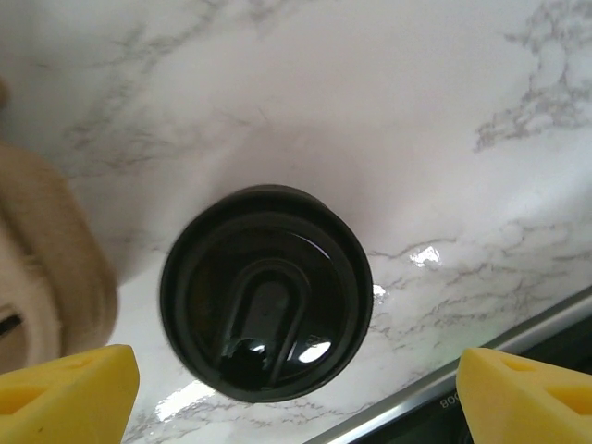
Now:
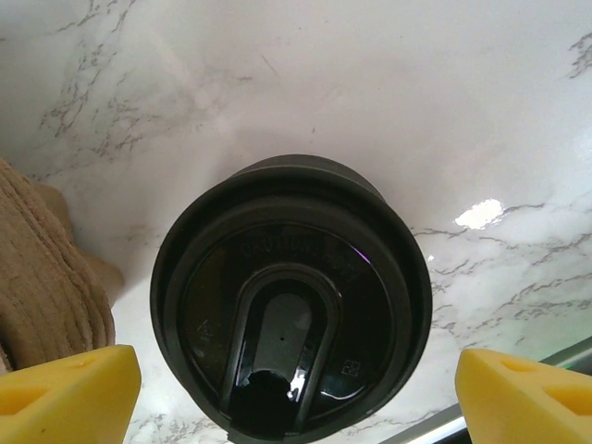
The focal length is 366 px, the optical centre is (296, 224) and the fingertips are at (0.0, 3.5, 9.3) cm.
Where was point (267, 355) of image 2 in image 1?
[253, 327]
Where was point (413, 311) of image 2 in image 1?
[359, 302]
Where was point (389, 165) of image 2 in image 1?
[348, 199]
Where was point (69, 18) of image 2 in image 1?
[104, 57]
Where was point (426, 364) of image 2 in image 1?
[366, 361]
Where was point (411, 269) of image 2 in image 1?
[360, 272]
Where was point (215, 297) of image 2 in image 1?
[218, 281]
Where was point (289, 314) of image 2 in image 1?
[272, 296]
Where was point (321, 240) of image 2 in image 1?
[299, 243]
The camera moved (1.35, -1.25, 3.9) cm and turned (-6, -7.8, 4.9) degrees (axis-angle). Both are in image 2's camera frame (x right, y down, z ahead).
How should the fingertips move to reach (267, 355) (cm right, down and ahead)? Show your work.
In image 1: (253, 327)
Lens distortion: small
Corrected for the turn = (253, 327) rotated by (6, 7.8, -4.9) degrees = (311, 287)
Parallax in y = 287 − 355 = -68 px
Pixels from centre = 287 − 224 = 63 px
Depth = (focal length × move down − pixels from centre × move ahead) / parallax = (366 × (-1.25) − 63 × 3.9) / (-68) = (-457.5 − 245.7) / (-68) = -703.2 / (-68) = 10.3 cm
Right of the camera = (x − centre x) × depth / focal length = (267 − 296) × 10.3 / 366 = -0.8 cm
Down from the camera = (y − centre y) × depth / focal length = (355 − 224) × 10.3 / 366 = 3.7 cm
Offset = (right, down, depth) − fingertips = (-0.8, 3.7, 10.3) − (0.0, 3.5, 9.3) = (-0.8, 0.2, 1.0) cm
Between the fingers? maybe
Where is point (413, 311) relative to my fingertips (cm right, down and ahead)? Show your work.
In image 1: (359, 302)
Lens distortion: small
Corrected for the turn = (359, 302) rotated by (6, 7.8, -4.9) degrees = (415, 257)
Parallax in y = 257 − 311 = -54 px
Pixels from centre = 257 − 224 = 33 px
Depth = (focal length × move down − pixels from centre × move ahead) / parallax = (366 × (-1.25) − 33 × 3.9) / (-54) = (-457.5 − 128.7) / (-54) = -586.2 / (-54) = 10.9 cm
Right of the camera = (x − centre x) × depth / focal length = (413 − 296) × 10.9 / 366 = 3.5 cm
Down from the camera = (y − centre y) × depth / focal length = (311 − 224) × 10.9 / 366 = 2.6 cm
Offset = (right, down, depth) − fingertips = (3.5, 2.6, 10.9) − (0.0, 3.5, 9.3) = (3.5, -0.9, 1.6) cm
Between the fingers? no
